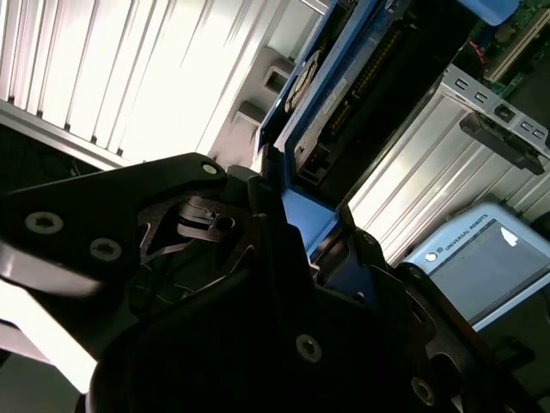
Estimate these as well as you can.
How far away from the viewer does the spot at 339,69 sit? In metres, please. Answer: 0.135m
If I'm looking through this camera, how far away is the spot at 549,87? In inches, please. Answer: 15.0in
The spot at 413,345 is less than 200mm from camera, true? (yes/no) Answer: yes
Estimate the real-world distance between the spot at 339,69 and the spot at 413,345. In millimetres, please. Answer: 103mm
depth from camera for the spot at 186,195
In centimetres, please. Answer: 9.8cm
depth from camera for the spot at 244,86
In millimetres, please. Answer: 448mm
